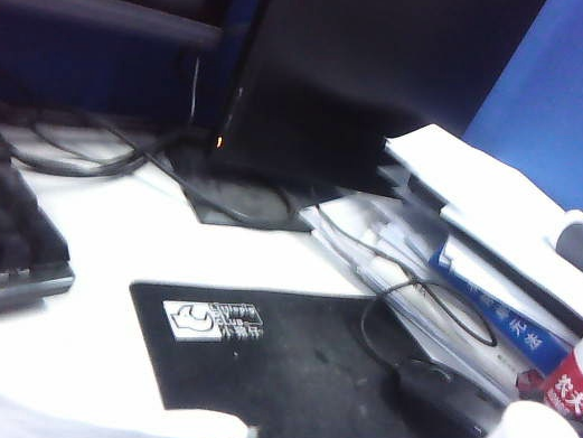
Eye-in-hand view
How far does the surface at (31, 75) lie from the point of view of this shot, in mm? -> Roughly 474 mm from the viewpoint.
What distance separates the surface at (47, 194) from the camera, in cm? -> 38.9 cm or so.
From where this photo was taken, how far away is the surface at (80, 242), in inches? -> I'd estimate 14.1 in.
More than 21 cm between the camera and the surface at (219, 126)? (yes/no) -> yes
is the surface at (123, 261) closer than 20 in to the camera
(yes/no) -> yes
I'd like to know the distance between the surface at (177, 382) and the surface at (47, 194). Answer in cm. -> approx 19.3 cm
